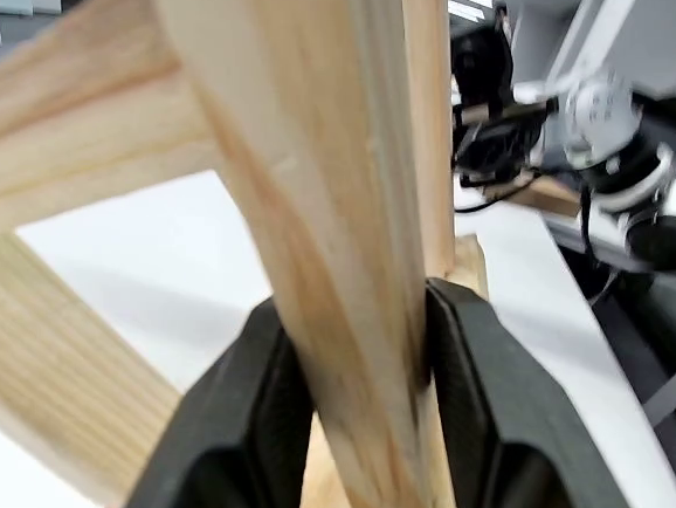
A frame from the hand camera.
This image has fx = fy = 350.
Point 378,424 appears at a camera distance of 7.2 cm.
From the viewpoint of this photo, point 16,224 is 7.9 cm away.
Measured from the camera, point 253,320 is 7.0 cm away.
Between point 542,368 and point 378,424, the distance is 3.4 cm.
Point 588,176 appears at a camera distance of 32.3 cm.
